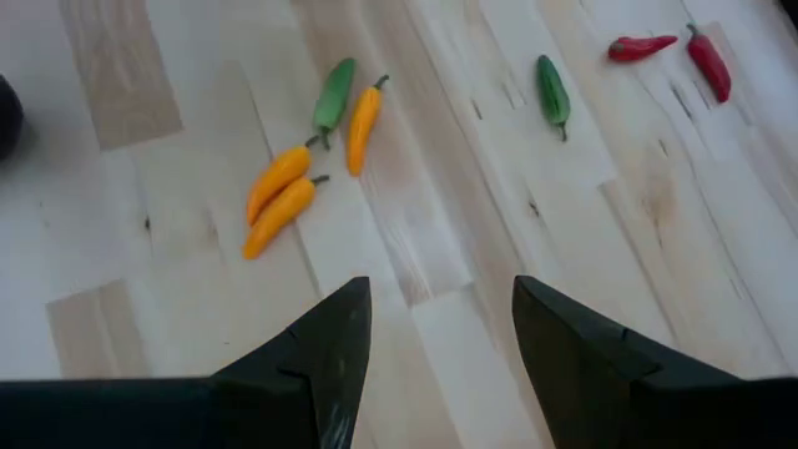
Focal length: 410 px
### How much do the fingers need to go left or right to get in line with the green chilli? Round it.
5 cm left.

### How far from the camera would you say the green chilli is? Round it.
About 25 cm.

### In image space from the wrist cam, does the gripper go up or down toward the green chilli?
Up.

